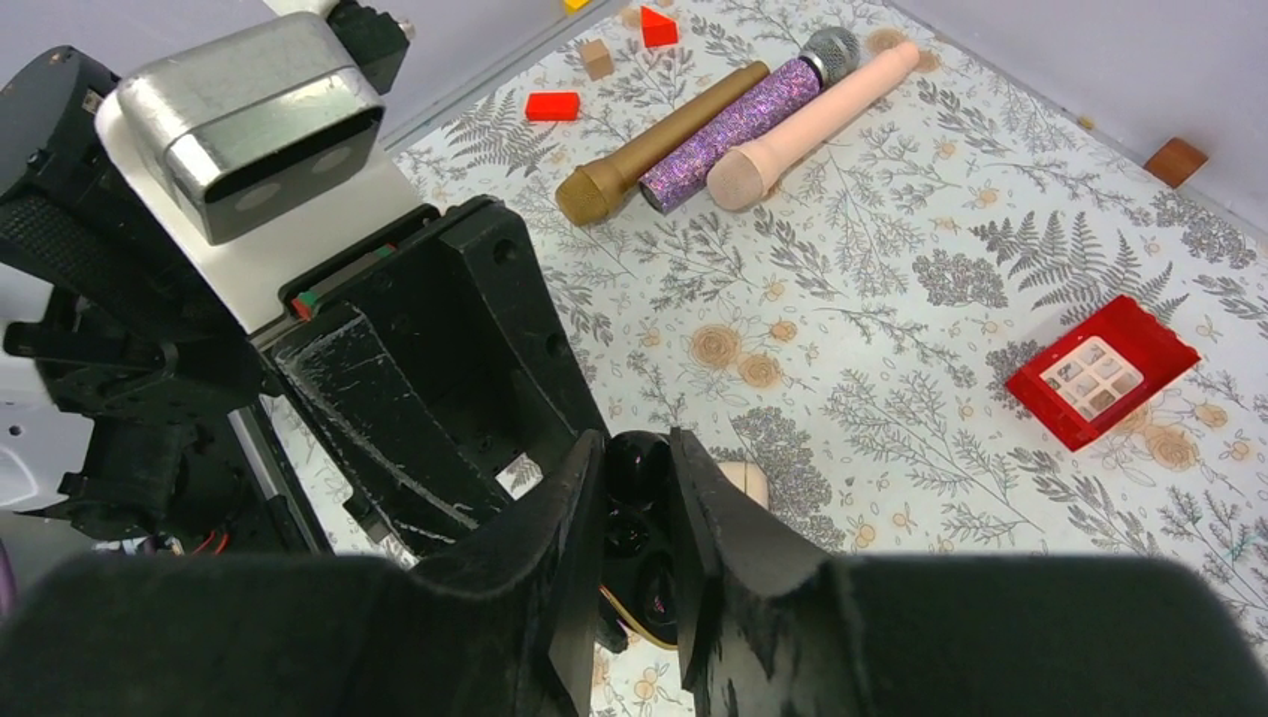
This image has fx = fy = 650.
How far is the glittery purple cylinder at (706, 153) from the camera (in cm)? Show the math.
Actual span ≈ 18.8 cm
Opposite edges: (649, 200), (812, 68)
Apparent span = √((812 − 649)² + (200 − 68)²) = 210 px
Depth = focal length × actual span / apparent span = 650 × 18.8 / 210 = 58.2 cm
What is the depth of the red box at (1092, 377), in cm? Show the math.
Actual span ≈ 10.5 cm
Opposite edges: (1038, 418), (1161, 325)
Apparent span = √((1161 − 1038)² + (418 − 325)²) = 154 px
Depth = focal length × actual span / apparent span = 650 × 10.5 / 154 = 44.3 cm
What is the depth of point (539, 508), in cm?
9.6
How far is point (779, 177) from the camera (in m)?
0.55
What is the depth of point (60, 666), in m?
0.03
